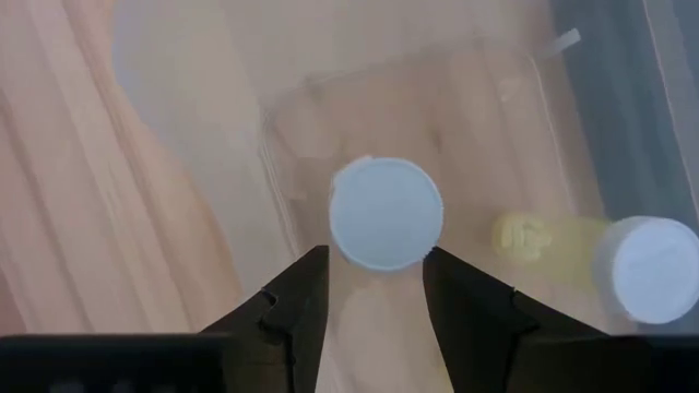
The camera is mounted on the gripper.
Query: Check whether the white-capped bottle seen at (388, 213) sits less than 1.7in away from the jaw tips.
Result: yes
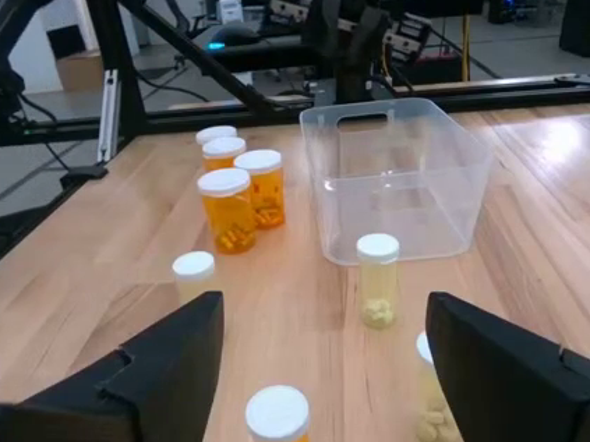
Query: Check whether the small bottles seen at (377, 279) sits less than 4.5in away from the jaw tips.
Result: no
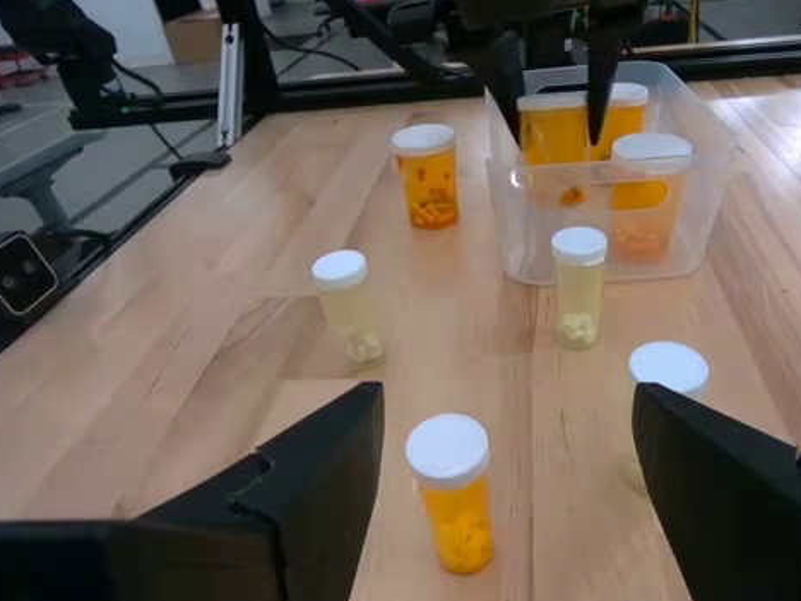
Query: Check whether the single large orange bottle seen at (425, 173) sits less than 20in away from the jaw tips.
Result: yes
